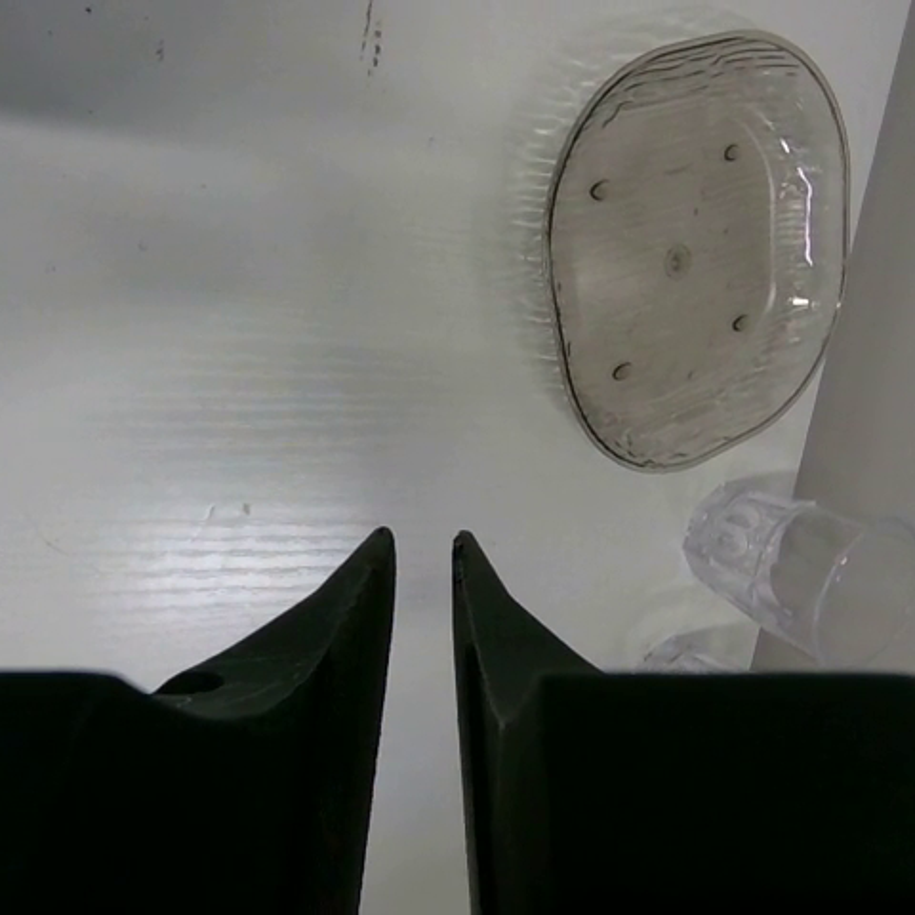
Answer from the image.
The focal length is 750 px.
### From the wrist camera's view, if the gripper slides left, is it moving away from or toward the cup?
away from

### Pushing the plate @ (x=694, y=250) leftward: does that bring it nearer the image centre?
yes

